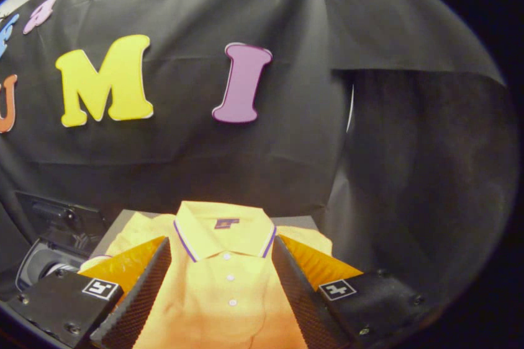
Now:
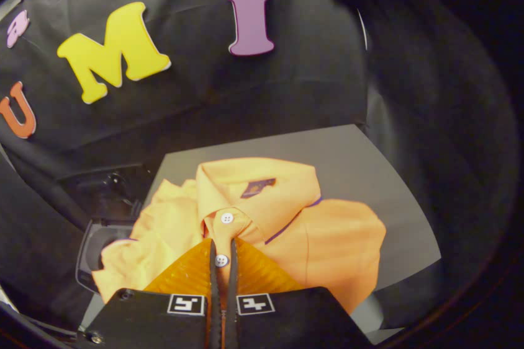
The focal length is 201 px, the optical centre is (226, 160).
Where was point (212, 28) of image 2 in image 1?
[203, 85]
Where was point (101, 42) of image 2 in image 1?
[97, 68]
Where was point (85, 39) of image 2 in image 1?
[84, 59]
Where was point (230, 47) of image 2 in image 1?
[214, 110]
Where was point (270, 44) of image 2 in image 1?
[253, 114]
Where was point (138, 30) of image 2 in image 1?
[134, 67]
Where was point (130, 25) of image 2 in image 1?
[128, 59]
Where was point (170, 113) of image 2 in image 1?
[138, 161]
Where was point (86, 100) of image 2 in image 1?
[64, 122]
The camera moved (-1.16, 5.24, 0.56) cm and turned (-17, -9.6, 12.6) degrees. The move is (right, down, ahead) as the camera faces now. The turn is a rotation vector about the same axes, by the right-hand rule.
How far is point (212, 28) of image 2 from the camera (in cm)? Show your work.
Same point in image 1: (203, 85)
Lens distortion: too large to triangulate
Depth by eye ≈ 45.6 cm
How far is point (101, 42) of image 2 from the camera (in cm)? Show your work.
Same point in image 1: (97, 68)
Lens distortion: too large to triangulate
Depth by eye ≈ 42.0 cm
